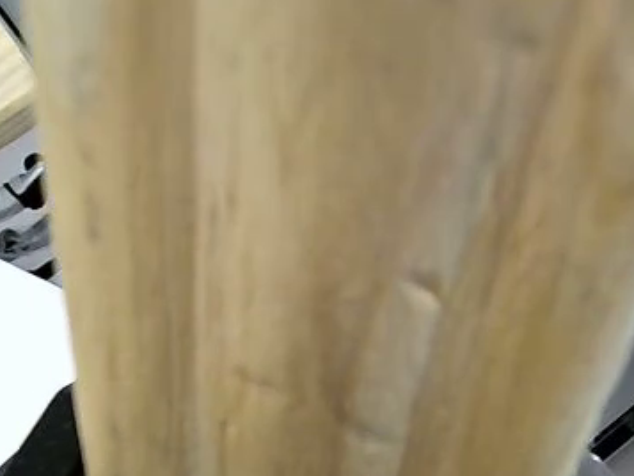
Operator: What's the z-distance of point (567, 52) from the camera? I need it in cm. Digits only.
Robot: 4.1
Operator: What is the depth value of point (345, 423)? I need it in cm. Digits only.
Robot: 4.9
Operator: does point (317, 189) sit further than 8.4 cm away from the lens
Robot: no
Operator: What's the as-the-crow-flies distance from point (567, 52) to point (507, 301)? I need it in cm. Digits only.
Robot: 1.9
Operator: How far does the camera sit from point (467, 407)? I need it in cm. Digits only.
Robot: 4.8
